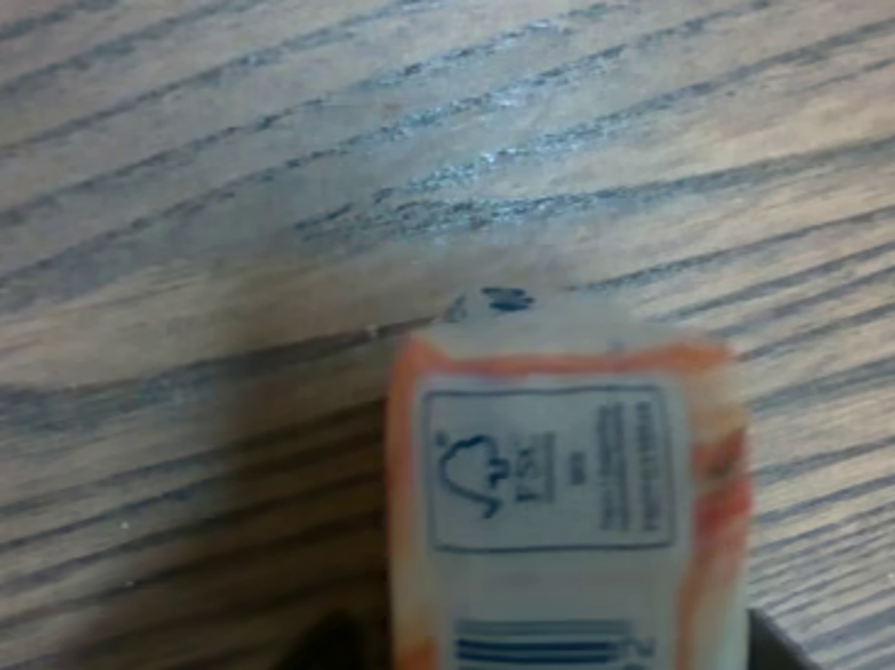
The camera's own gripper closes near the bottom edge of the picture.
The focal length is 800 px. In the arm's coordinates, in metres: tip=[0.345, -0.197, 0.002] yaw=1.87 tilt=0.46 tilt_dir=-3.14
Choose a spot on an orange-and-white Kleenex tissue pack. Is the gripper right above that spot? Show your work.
Orange-and-white Kleenex tissue pack: at (568, 482)
Spot straight below the gripper: (512, 627)
Gap right in the image ≈ -0.002 m
Gap up in the image ≈ 0.027 m
Image right, in the arm's axes = (cos(yaw), sin(yaw)) = (cos(1.87), sin(1.87)) = (-0.295, 0.956)
Image up, in the arm's axes = (-sin(yaw), cos(yaw)) = (-0.956, -0.295)
Move = gap right × image right + gap up × image up = -0.002 × (-0.295, 0.956) + 0.027 × (-0.956, -0.295) = (-0.025, -0.010) m
Goal = tip + move = (0.345, -0.197) + (-0.025, -0.010) = (0.320, -0.207) m
Distance to move = √((-0.025)² + (-0.010)²) = 0.027 m
Lined up (within 0.02 m)? 0.027 ≥ 0.02, so no
